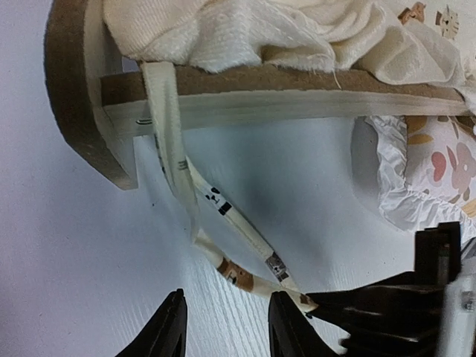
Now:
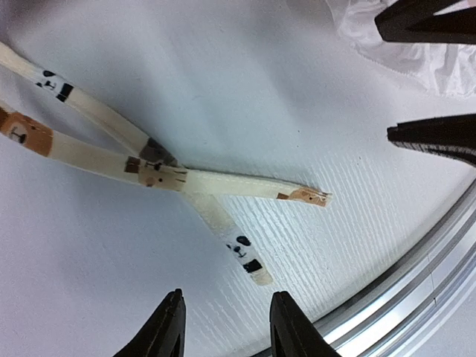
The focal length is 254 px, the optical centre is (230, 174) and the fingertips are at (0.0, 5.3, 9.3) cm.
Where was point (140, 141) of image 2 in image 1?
[268, 253]
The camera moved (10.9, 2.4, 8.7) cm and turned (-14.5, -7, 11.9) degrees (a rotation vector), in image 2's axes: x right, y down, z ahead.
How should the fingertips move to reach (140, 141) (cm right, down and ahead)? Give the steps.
In image 1: (268, 253)
Lens distortion: small
With the camera's turn undone = (268, 253) rotated by (14.5, 7, -11.9) degrees = (307, 175)
Disparity in x = 307 - 140 = 167 px
Pixels from centre = 307 - 230 = 77 px
Depth = (focal length * move right - pixels from centre * move ahead) / disparity = (254 * 10.9 - 77 * 8.7) / 167 = (2768.6 - 669.9) / 167 = 2098.7 / 167 = 12.6 cm
Right of the camera: about -4.7 cm
Down from the camera: about -1.7 cm
From the fingertips = (right, down, depth) - fingertips = (-4.7, -1.7, 12.6) - (0.0, 5.3, 9.3) = (-4.7, -7.0, 3.3) cm
Is that point where the fingertips would close? no
